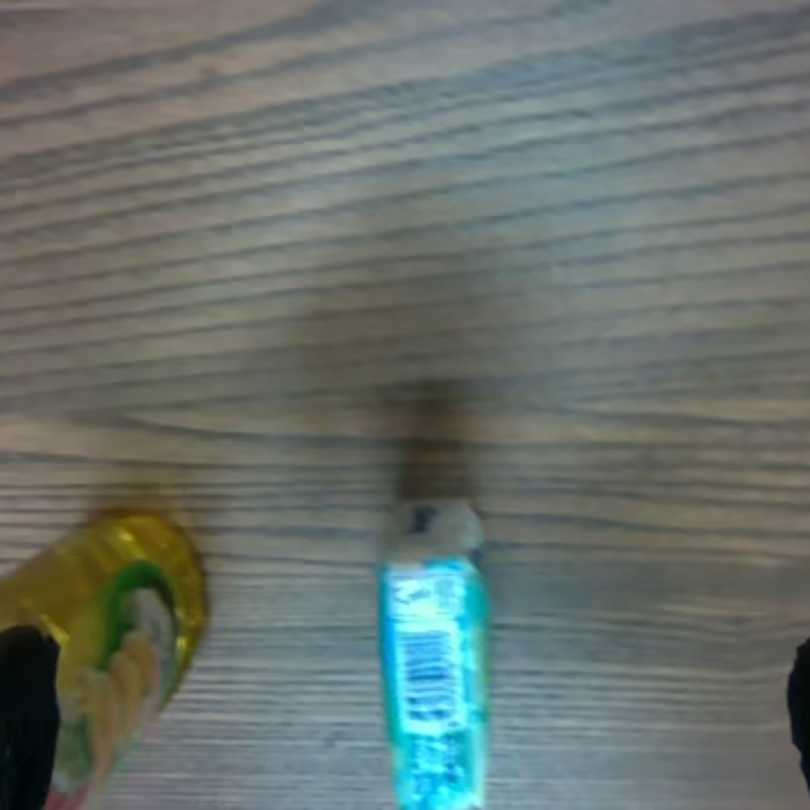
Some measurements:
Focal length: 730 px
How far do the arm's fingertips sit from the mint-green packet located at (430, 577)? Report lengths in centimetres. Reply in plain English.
8.7 centimeters, roughly.
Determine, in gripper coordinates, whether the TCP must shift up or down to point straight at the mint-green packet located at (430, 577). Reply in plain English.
It's down.
